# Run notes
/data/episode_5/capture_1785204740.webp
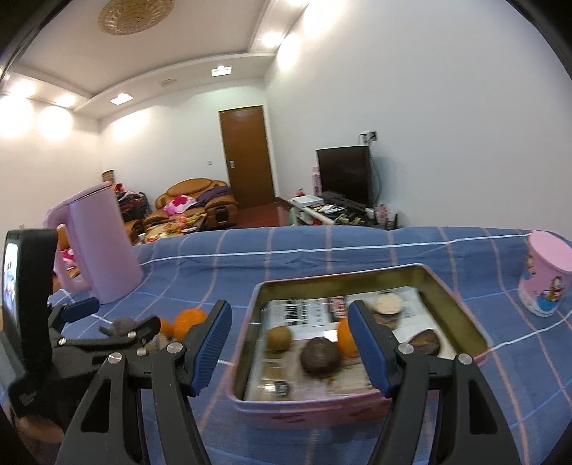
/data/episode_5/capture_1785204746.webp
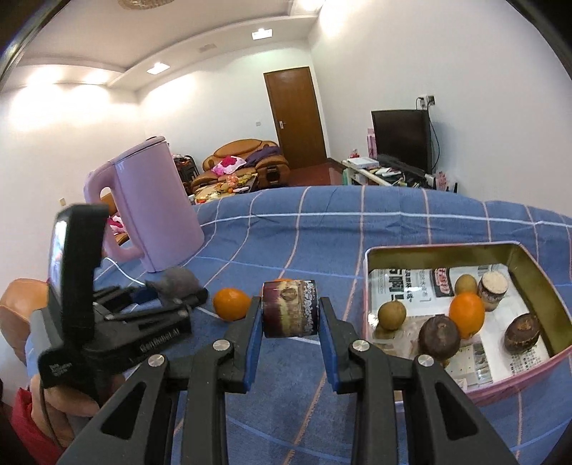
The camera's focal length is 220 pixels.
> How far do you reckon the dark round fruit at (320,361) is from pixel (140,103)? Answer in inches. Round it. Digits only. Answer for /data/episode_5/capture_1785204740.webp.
200
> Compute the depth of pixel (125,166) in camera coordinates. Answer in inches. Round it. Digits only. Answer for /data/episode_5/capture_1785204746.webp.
10
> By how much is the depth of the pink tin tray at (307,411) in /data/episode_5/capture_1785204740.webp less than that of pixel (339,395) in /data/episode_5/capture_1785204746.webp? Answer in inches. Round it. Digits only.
1
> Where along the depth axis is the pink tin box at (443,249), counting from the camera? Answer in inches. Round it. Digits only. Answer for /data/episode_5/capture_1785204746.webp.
7
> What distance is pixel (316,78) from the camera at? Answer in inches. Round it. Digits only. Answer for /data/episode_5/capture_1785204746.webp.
132
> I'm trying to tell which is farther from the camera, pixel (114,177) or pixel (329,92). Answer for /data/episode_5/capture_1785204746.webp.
pixel (329,92)
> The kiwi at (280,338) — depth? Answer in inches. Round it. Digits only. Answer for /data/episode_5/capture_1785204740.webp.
8
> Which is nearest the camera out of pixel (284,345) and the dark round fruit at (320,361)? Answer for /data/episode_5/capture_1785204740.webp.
dark round fruit at (320,361)
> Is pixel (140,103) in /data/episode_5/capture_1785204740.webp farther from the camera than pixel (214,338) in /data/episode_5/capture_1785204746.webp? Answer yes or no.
Yes
